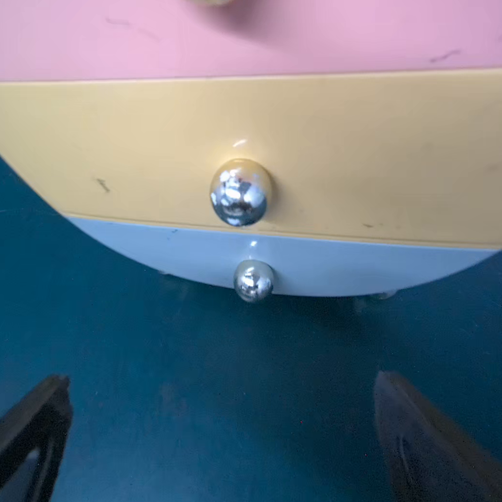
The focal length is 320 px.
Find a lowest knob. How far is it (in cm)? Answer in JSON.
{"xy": [253, 281], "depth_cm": 14.9}
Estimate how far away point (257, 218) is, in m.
0.10
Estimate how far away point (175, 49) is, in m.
0.08
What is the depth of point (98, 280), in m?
0.27
